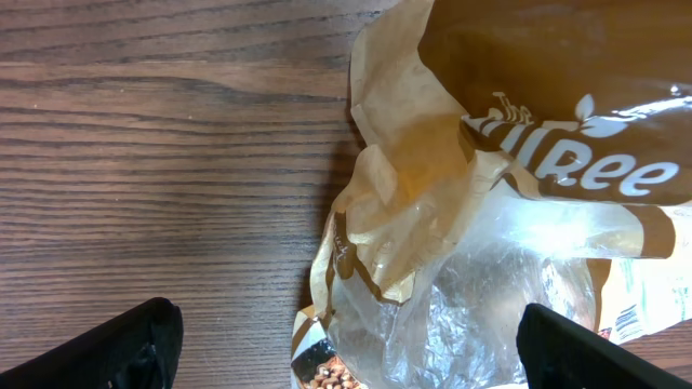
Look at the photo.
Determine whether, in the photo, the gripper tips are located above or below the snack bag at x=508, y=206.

Below.

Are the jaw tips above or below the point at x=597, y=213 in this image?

Below.

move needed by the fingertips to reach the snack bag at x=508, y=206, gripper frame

50 mm to the right, 22 mm up and 24 mm forward.

